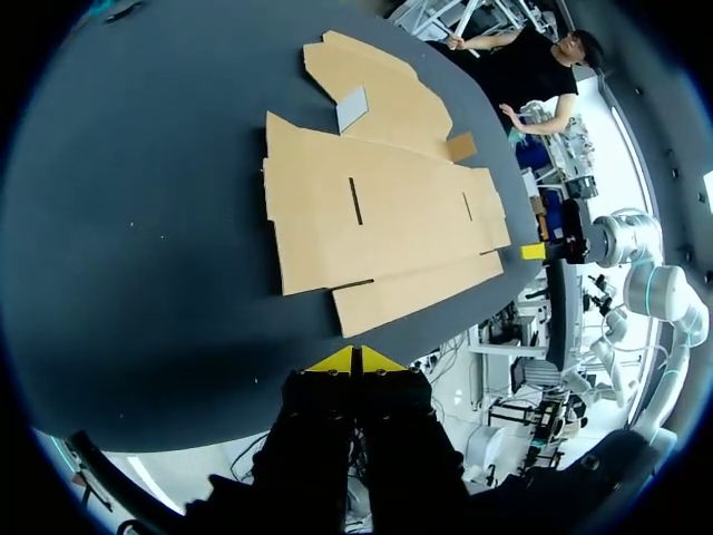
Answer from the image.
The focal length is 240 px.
depth from camera for point x=469, y=326
Approximately 10.8 in

For point x=193, y=311 and point x=286, y=194, which is farther from the camera?
Point x=286, y=194

between point x=462, y=96 and point x=185, y=229 which is further from camera
Point x=462, y=96

Camera-to-point x=436, y=71 range?
Approximately 14.9 in

